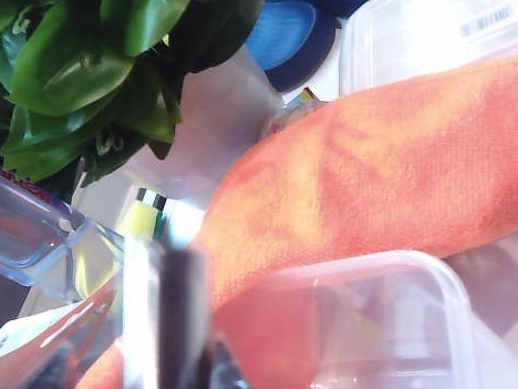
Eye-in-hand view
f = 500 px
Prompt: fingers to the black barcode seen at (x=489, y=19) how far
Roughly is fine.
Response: about 28 cm

